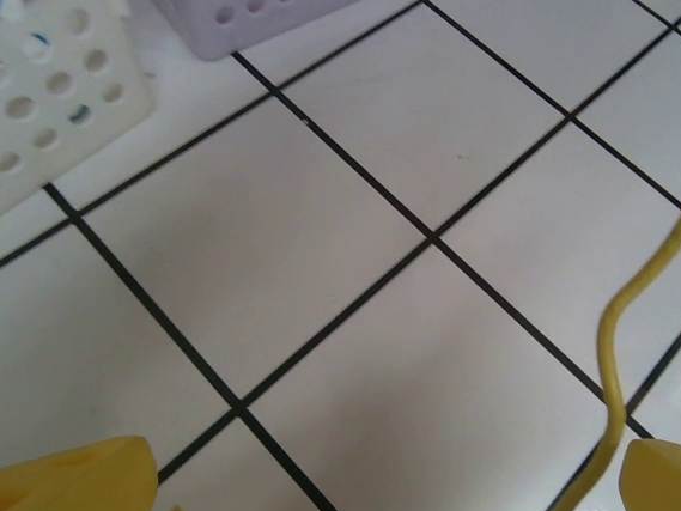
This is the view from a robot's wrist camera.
> I need the distance between the fingertips and the white basket near column 75, row 92. I need it in centimetres. A rough figure will do.
~16 cm
> I need the distance between the fingertips and the lilac basket near column 217, row 29. I need it in centimetres. A rough figure will do.
~20 cm
